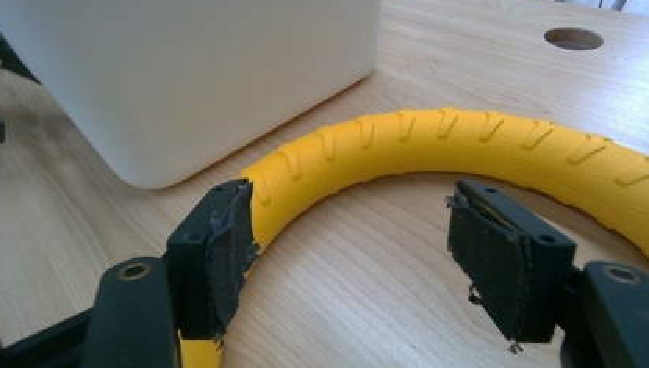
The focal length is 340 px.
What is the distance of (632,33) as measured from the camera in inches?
12.95

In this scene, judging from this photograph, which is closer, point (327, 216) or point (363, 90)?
point (327, 216)

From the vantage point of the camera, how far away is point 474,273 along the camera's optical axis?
0.088 meters

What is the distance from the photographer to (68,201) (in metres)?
0.246

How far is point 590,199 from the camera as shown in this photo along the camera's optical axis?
0.600ft

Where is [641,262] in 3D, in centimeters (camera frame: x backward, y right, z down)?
(-17.8, 16.5, 4.1)

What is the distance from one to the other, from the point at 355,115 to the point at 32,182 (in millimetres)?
263

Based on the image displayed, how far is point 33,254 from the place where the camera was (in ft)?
0.711

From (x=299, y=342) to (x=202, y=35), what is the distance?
0.173 metres

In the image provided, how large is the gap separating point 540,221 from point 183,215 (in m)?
0.208

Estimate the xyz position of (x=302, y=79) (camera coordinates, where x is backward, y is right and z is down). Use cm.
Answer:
(-25.6, -1.6, -7.9)

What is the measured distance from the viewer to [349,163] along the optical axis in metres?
0.202

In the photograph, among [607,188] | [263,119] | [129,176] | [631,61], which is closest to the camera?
[607,188]

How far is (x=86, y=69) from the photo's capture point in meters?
0.169

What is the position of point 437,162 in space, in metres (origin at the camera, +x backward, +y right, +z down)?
(-0.210, 0.069, -0.014)

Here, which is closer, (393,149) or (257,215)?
(257,215)

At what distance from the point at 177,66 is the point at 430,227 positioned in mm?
174

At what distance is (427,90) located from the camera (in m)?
0.298

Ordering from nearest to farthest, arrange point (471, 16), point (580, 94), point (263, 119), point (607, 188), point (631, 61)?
1. point (607, 188)
2. point (263, 119)
3. point (580, 94)
4. point (631, 61)
5. point (471, 16)

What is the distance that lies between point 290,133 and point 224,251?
20.4 cm

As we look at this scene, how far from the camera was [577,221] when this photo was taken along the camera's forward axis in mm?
197

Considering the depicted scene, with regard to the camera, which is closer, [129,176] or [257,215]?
[257,215]

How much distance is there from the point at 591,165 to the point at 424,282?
0.350 feet
